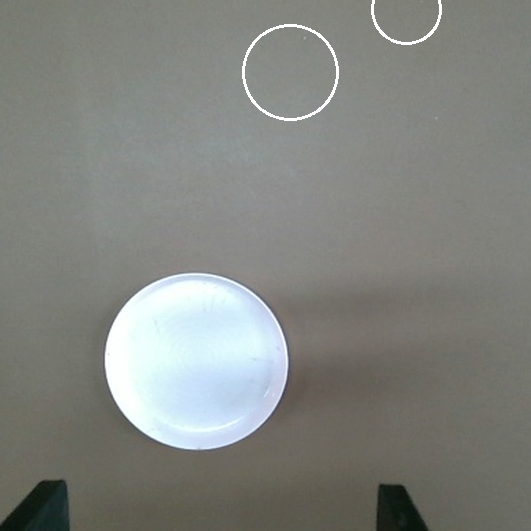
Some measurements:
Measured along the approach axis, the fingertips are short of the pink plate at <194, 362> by 384 mm.
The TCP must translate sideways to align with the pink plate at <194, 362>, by 58 mm to the left.
